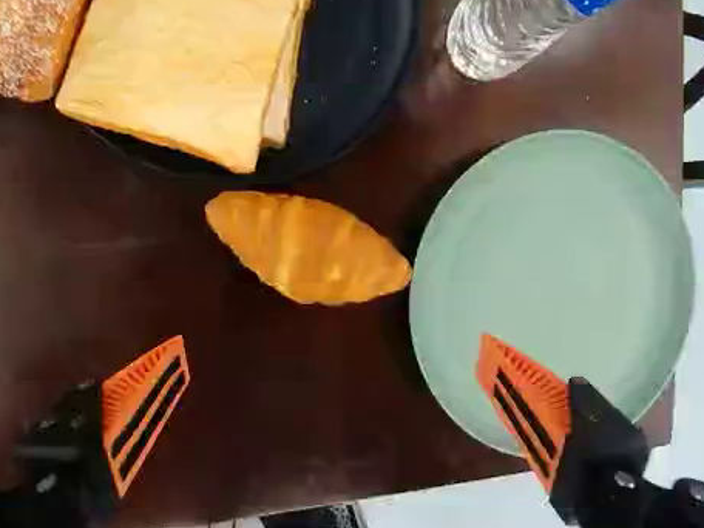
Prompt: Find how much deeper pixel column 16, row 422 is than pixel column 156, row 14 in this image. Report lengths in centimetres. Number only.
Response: 3.4

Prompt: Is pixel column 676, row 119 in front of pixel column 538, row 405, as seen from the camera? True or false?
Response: false

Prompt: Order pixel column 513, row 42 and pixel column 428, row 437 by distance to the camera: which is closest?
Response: pixel column 513, row 42

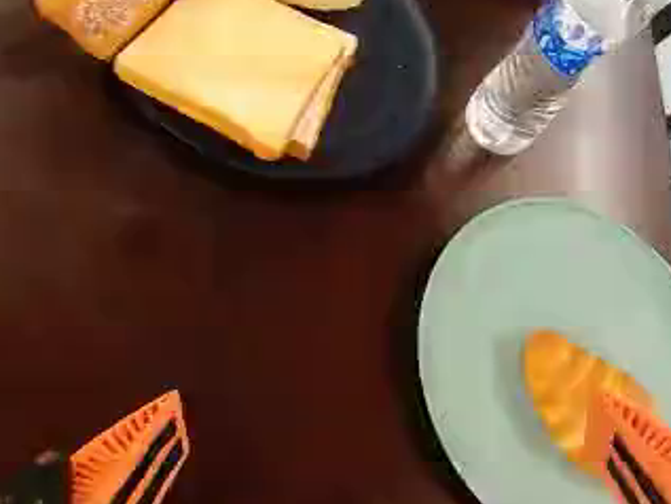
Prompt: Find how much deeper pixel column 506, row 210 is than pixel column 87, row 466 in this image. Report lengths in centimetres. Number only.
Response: 24.6

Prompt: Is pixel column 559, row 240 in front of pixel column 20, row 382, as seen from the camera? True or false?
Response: false

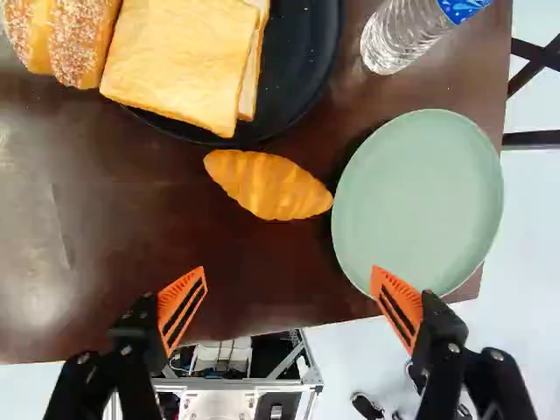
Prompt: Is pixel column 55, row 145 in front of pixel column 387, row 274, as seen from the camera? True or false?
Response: false

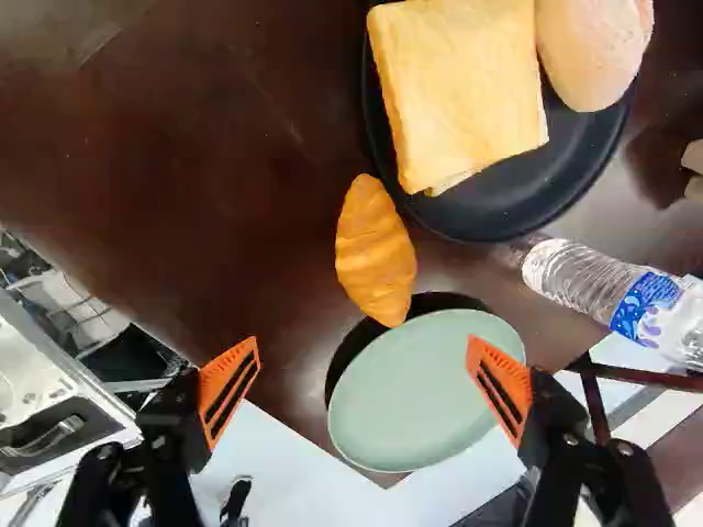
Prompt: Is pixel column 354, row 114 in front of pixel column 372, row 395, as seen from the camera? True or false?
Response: true

